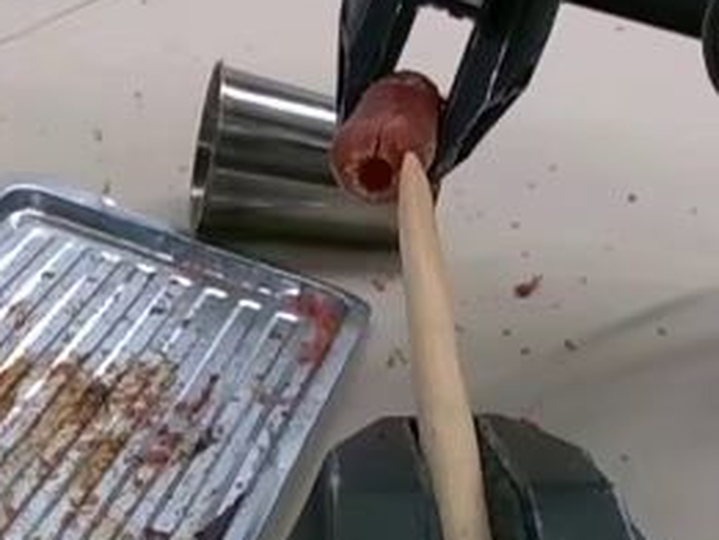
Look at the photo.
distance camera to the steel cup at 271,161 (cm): 38.0
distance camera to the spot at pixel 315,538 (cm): 7.5
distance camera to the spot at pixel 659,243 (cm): 44.7
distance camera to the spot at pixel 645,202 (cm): 48.0
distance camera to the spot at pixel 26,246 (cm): 36.2
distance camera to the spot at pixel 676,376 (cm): 35.9
